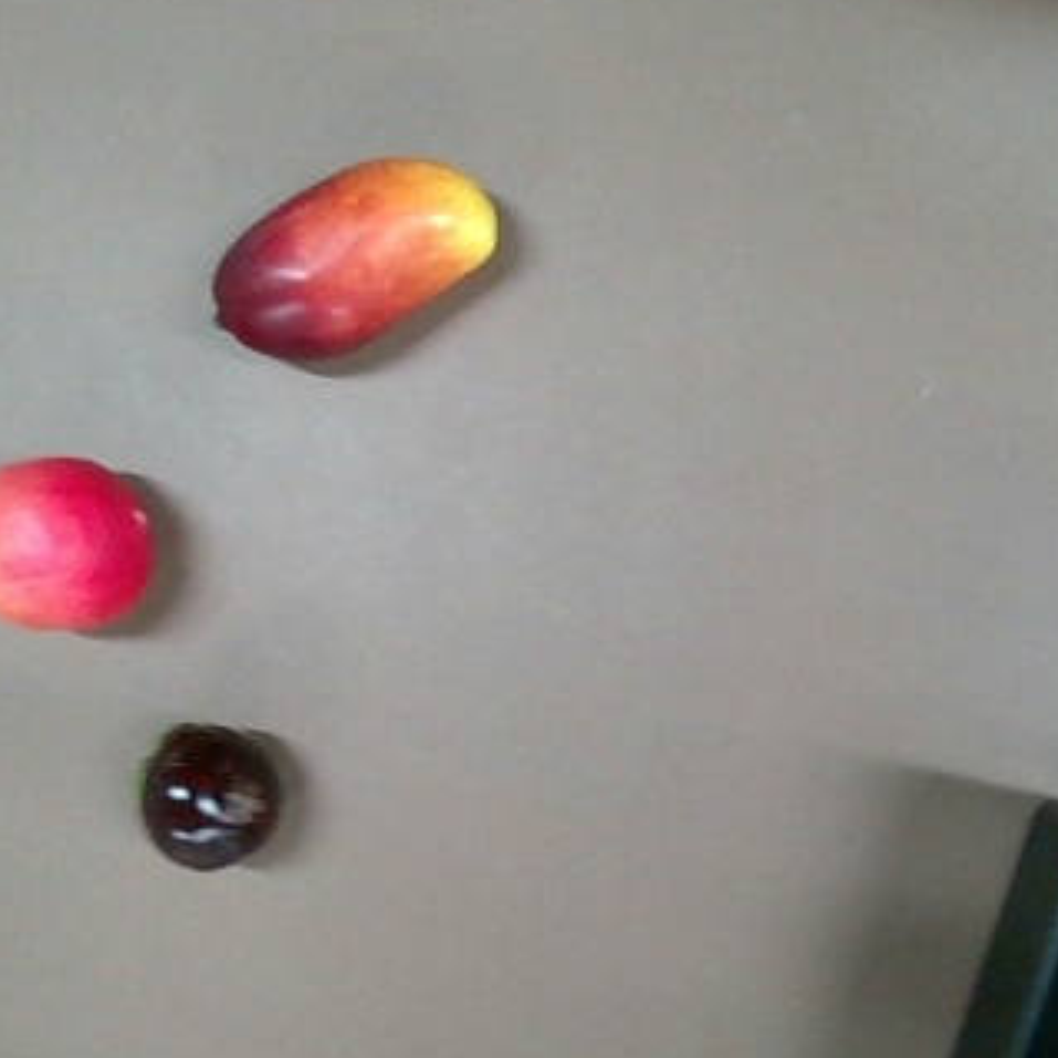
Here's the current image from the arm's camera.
Prompt: width of the mango @ [376, 240]?
(A) 1.9 centimetres (B) 6.2 centimetres (C) 11.3 centimetres (D) 3.4 centimetres
Response: B

Prompt: I'm curious how long the mango @ [376, 240] is.
(A) 11.6 centimetres (B) 5.5 centimetres (C) 2.6 centimetres (D) 1.2 centimetres
Response: A

Prompt: Depth of the mango @ [376, 240] from the viewer?
(A) 24.1 centimetres (B) 51.2 centimetres
Response: B

